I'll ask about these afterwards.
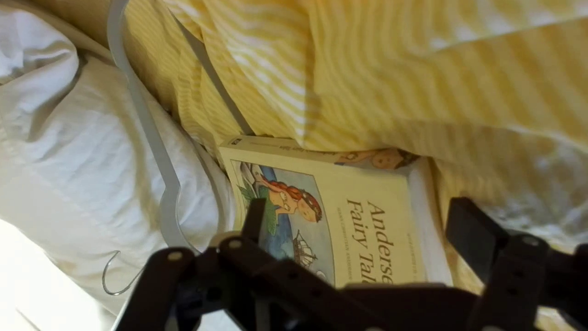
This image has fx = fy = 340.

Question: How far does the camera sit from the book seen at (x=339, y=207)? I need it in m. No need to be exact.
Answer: 0.22 m

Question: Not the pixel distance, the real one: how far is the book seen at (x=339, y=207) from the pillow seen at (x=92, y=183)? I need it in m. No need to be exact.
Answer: 0.24 m

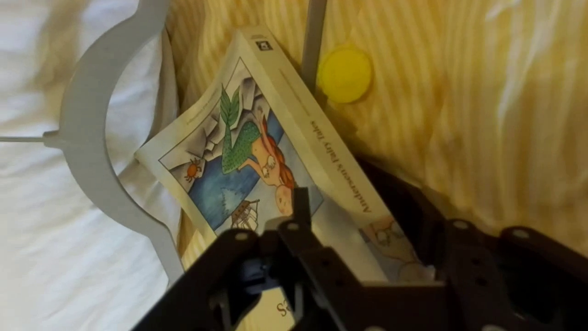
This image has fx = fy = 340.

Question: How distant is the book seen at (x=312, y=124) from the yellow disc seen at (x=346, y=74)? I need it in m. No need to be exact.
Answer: 0.04 m

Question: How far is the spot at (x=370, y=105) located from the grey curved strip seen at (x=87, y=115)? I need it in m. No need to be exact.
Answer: 0.15 m

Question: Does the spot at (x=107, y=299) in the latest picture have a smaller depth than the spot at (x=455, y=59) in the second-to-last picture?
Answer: no

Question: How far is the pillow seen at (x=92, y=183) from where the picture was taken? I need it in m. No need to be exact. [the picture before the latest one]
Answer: 0.31 m

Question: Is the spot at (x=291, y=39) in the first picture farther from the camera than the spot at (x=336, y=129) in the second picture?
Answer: no

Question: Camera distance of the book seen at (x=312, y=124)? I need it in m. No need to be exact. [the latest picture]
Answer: 0.17 m

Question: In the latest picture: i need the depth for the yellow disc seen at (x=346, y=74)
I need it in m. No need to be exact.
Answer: 0.19 m

